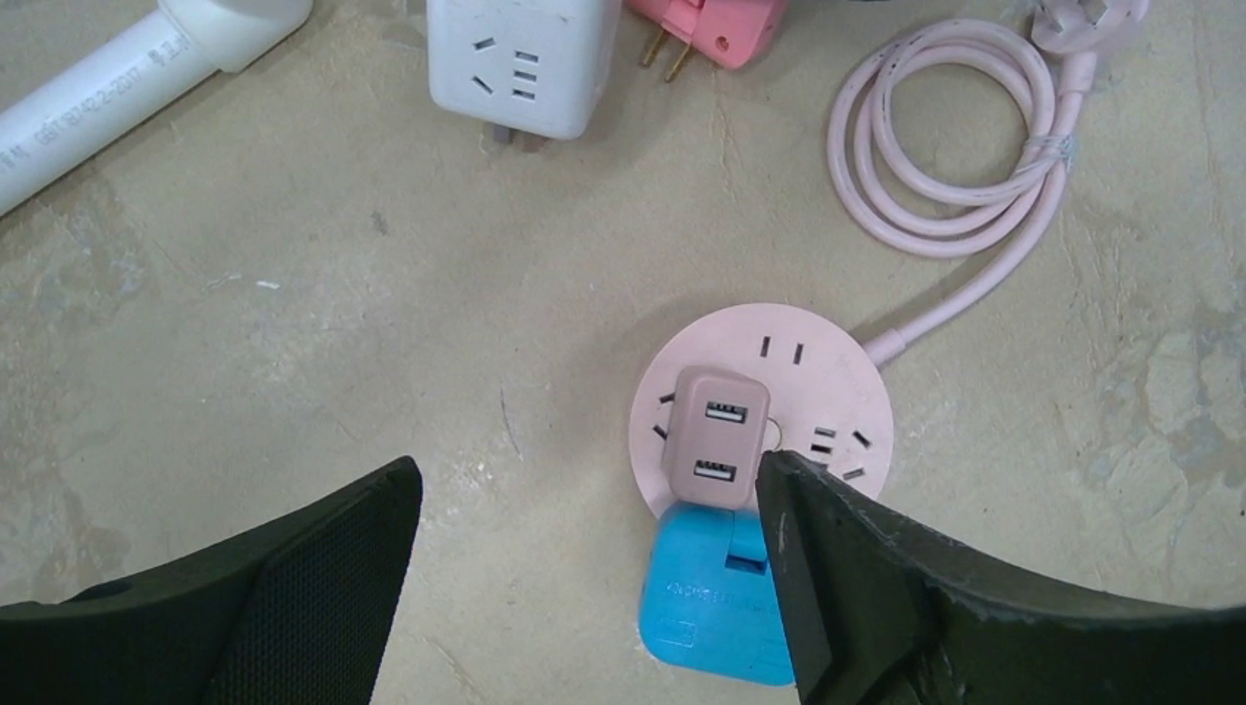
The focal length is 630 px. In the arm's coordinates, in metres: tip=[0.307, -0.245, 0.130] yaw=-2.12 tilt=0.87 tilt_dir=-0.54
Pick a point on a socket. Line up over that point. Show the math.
Socket: pixel (772, 344)
Where the gripper would land: (612, 424)
Offset right in the picture ≈ 0.060 m
Offset up in the picture ≈ 0.032 m
Picture right, in the arm's axes = (cos(yaw), sin(yaw)) = (cos(-2.12), sin(-2.12)) = (-0.522, -0.853)
Picture up, in the arm's axes = (-sin(yaw), cos(yaw)) = (0.853, -0.522)
Move = offset right × picture right + offset up × picture up = 0.060 × (-0.522, -0.853) + 0.032 × (0.853, -0.522) = (-0.004, -0.068) m
New position = tip + move = (0.307, -0.245) + (-0.004, -0.068) = (0.303, -0.313) m
Length of the move = √((-0.004)² + (-0.068)²) = 0.068 m
Lined up before the move (within 0.02 m)? 0.068 ≥ 0.02, so no
